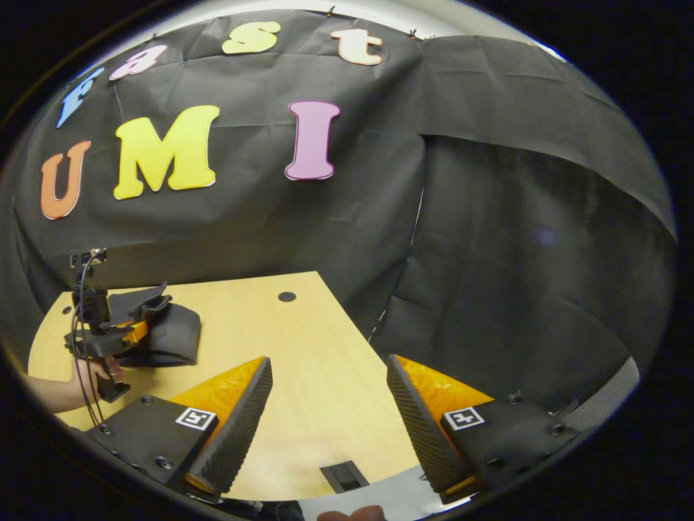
Q1. please estimate depth for the jeans @ (x=169, y=336)
No need to be exact. Don't use digits.
A1. Fifteen inches.

Q2. please estimate depth for point (x=170, y=324)
No need to be exact. Don't use digits.
A2. Sixteen inches.

Q3. please estimate depth for point (x=358, y=316)
No need to be exact. Don't use digits.
A3. Forty-three inches.

